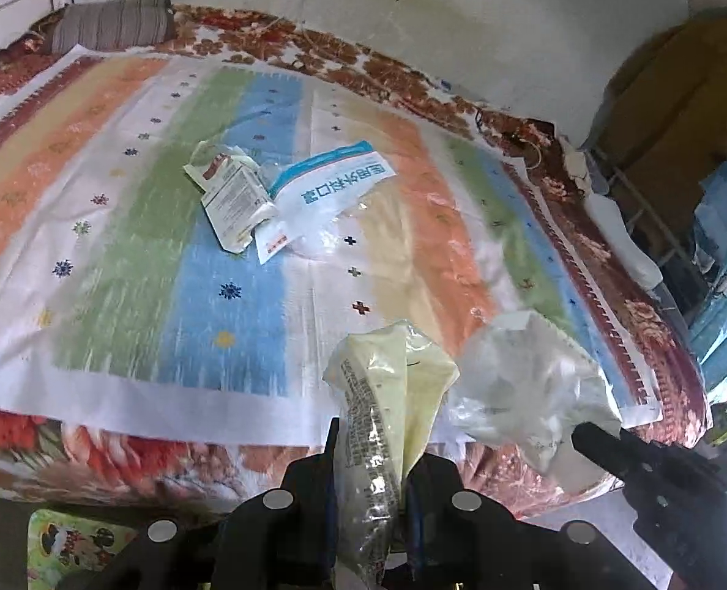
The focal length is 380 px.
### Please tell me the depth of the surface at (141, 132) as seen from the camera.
The camera sees the surface at (141, 132) at a depth of 48.4 cm.

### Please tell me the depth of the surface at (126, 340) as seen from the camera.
The camera sees the surface at (126, 340) at a depth of 28.5 cm.

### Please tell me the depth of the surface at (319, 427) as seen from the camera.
The camera sees the surface at (319, 427) at a depth of 31.3 cm.

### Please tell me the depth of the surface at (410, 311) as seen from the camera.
The camera sees the surface at (410, 311) at a depth of 45.2 cm.

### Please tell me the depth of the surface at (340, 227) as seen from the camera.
The camera sees the surface at (340, 227) at a depth of 50.9 cm.

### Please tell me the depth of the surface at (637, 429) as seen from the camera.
The camera sees the surface at (637, 429) at a depth of 50.0 cm.

